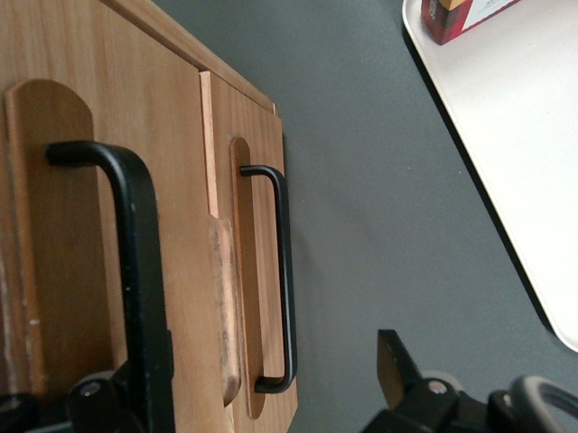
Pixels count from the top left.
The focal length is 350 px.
Find the depth of the surface at <162, 207>. Tell me briefly.

Looks like 17.5 centimetres.

What's the camera's distance to the surface at <257, 104>? Tell me briefly.

I'd say 31.8 centimetres.

Could you tell me how far apart the surface at <209, 386> and the surface at <246, 188> really are? Tell me briefly.

It comes to 13.5 centimetres.

Estimate depth: the surface at <486, 50>. Tell me briefly.

Maybe 31.6 centimetres.

Tell me: the surface at <246, 188> or the surface at <209, 386>, which is nearer the camera? Tell me briefly.

The surface at <209, 386>, by the look of it.

